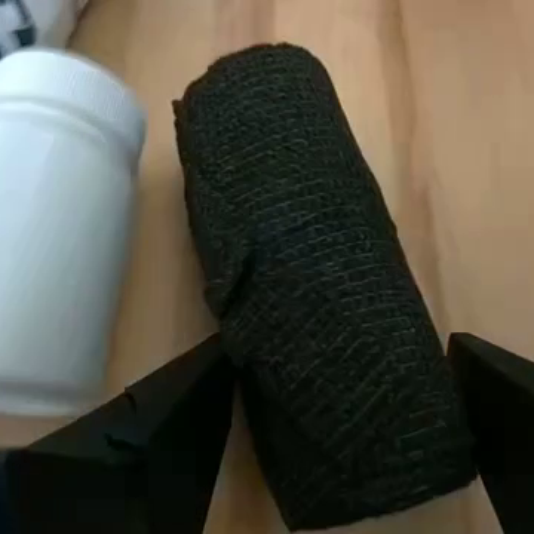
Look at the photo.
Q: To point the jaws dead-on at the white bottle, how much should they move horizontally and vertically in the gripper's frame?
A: left: 2.4 inches; up: 1.2 inches
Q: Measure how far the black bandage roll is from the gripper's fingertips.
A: 1.2 inches
